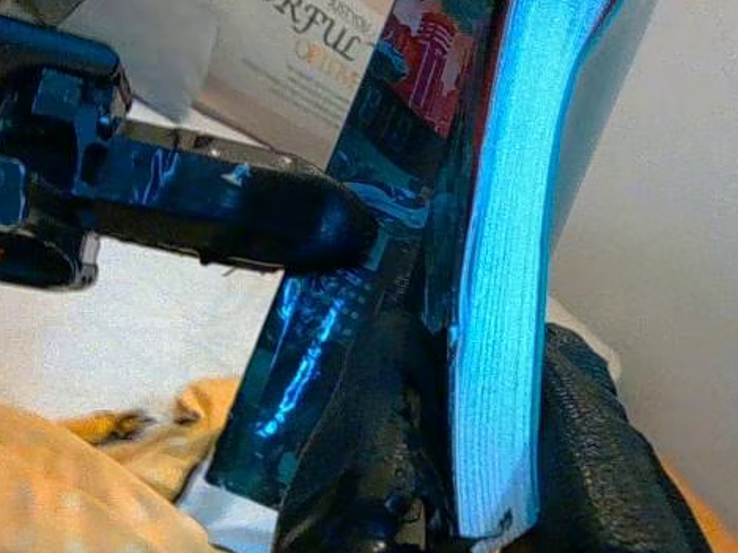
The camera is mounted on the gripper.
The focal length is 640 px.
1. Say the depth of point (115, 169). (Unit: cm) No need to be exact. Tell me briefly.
From the lens, point (115, 169) is about 15 cm away.
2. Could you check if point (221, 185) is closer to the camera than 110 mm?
Nope
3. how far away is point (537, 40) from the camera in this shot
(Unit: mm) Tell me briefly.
From the lens, point (537, 40) is about 68 mm away.
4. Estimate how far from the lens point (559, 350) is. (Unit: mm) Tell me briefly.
Along the camera's viewing axis, point (559, 350) is 71 mm out.
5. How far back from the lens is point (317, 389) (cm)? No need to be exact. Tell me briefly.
Point (317, 389) lies at roughly 16 cm from the camera.
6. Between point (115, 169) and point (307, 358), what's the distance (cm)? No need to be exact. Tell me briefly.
Going straight from point (115, 169) to point (307, 358) covers 6 cm.
